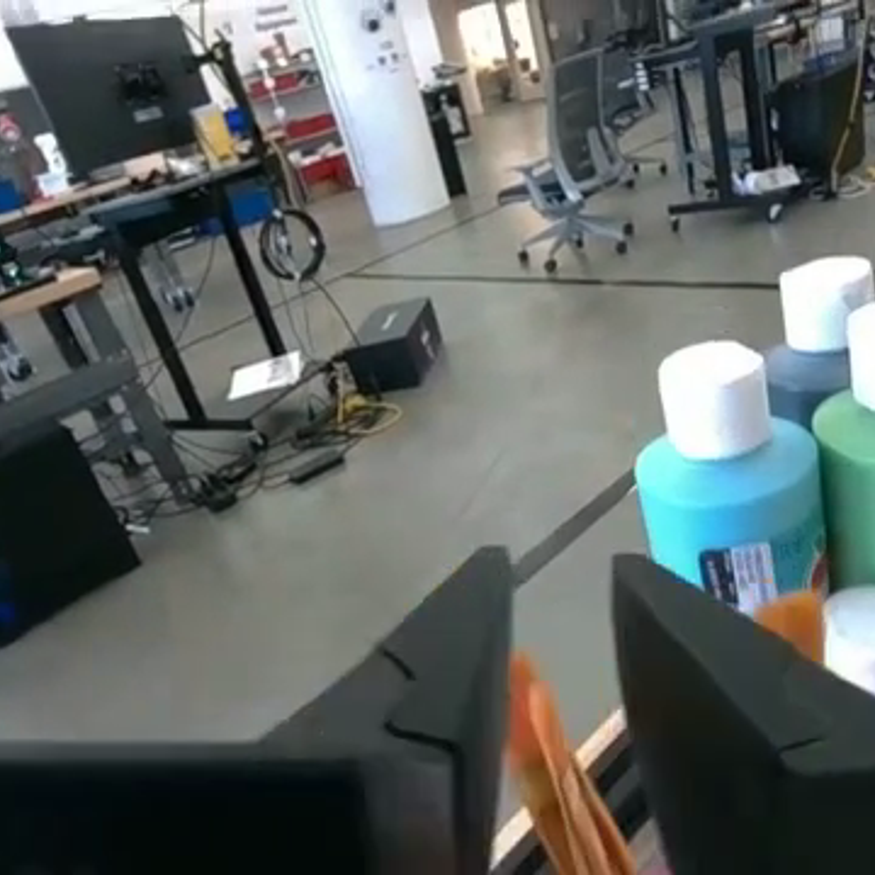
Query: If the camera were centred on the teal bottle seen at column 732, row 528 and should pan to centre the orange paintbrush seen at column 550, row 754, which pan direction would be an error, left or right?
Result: right
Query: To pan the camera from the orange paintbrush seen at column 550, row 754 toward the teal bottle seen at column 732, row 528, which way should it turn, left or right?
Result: right
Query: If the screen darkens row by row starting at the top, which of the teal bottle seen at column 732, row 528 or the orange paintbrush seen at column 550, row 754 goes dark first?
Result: the teal bottle
